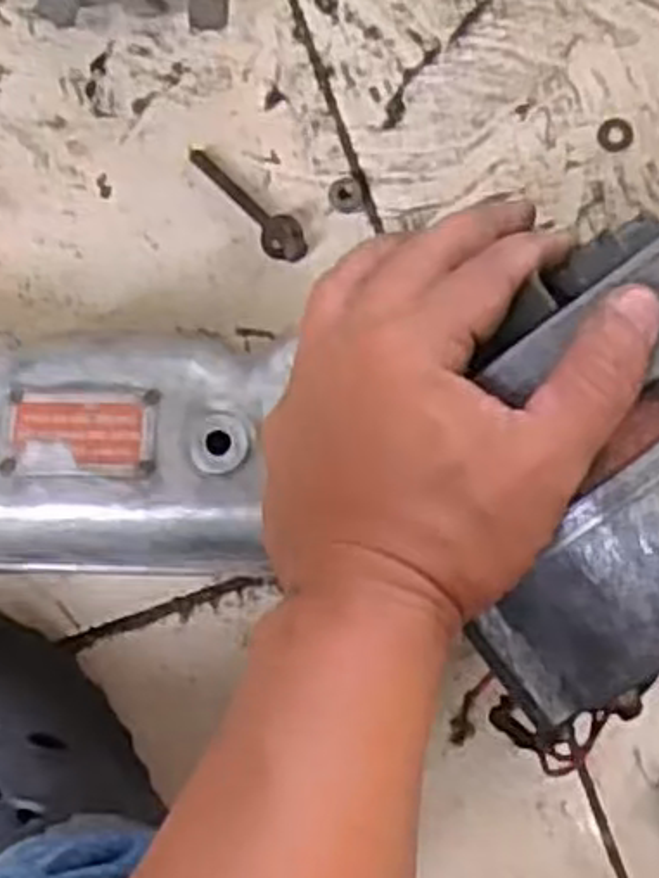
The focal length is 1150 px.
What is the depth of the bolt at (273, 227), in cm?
57.8
